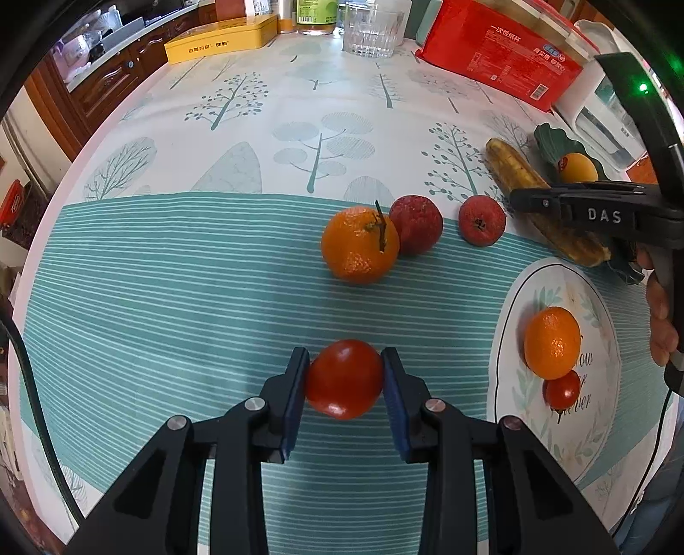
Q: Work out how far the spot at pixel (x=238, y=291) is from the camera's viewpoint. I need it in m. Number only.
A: 0.138
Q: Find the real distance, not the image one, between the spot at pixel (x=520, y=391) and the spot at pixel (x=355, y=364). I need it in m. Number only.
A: 0.121
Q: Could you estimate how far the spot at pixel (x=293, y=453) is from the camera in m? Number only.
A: 0.113
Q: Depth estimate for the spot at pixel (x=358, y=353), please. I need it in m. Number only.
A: 0.105
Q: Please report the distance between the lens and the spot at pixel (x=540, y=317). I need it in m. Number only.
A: 0.125
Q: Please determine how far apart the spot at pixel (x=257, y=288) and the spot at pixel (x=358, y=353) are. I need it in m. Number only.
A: 0.069
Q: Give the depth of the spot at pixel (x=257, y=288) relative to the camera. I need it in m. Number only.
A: 0.140
